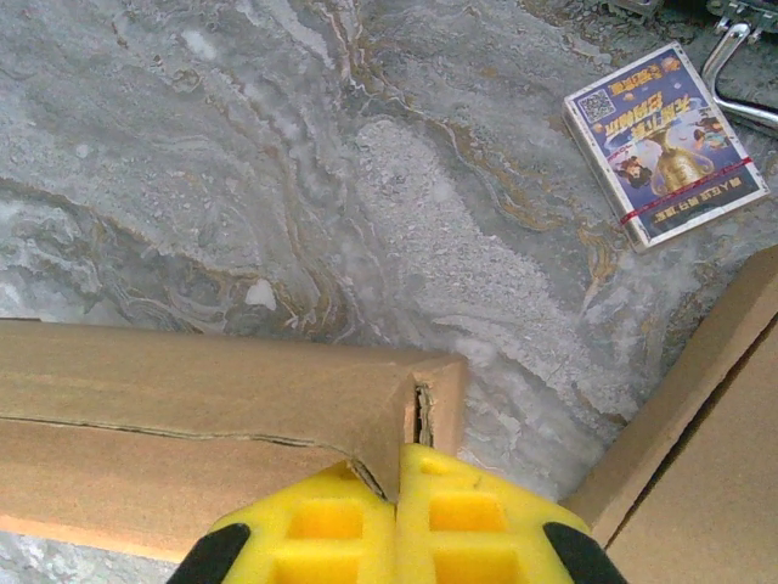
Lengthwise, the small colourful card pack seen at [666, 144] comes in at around 8.8 cm.
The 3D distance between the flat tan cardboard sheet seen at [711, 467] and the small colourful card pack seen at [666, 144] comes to 14.9 cm.
